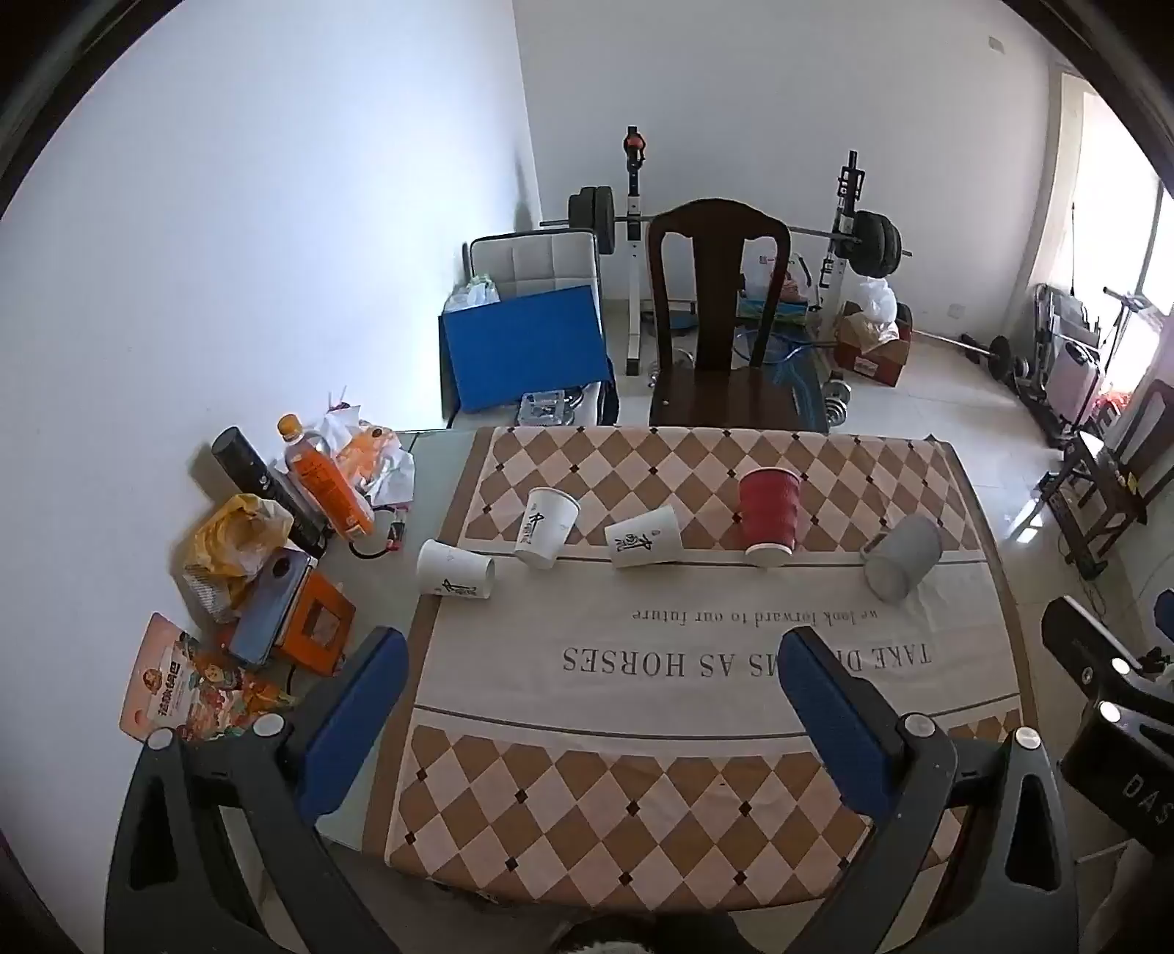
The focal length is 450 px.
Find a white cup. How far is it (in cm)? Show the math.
Position in the image: (456, 571)
Edge pixels: (417, 565), (495, 576)
Size in pixels = sqrt((495 - 417)^2 + (576 - 565)^2) = 79 px
Physical size ≈ 9.8 cm
Depth = focal length * physical size / size in pixels = 450 * 9.8 / 79 = 55.8 cm
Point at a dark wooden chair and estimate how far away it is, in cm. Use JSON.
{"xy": [716, 309], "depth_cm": 121.1}
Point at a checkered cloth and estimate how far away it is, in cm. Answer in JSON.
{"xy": [661, 793], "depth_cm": 39.7}
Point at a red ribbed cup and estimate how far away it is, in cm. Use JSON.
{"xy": [767, 516], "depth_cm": 52.8}
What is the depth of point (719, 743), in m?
0.425
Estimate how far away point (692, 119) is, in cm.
150.2
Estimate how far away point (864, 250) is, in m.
1.512
